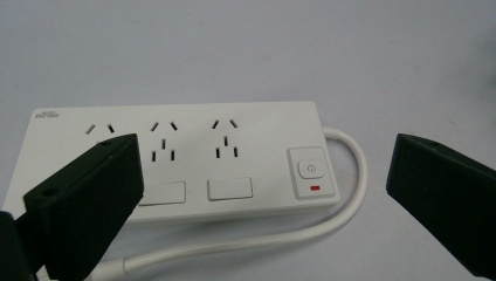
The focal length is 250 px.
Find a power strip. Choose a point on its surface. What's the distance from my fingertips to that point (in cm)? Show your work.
Where the fingertips would meet: at (270, 145), depth ≈ 11.2 cm
Power strip: at (236, 160), depth ≈ 17.9 cm
Forward = object depth - fingertip depth = 17.9 - 11.2 = 6.7 cm
Right of the fingertips ≈ -1.8 cm
Down from the fingertips ≈ 1.2 cm
Distance = √(forward² + right² + down²) = √(6.7² + (-1.8)² + 1.2²) = 7.0 cm
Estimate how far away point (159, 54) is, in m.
0.25
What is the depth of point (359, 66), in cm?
26.6
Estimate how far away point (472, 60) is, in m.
0.29
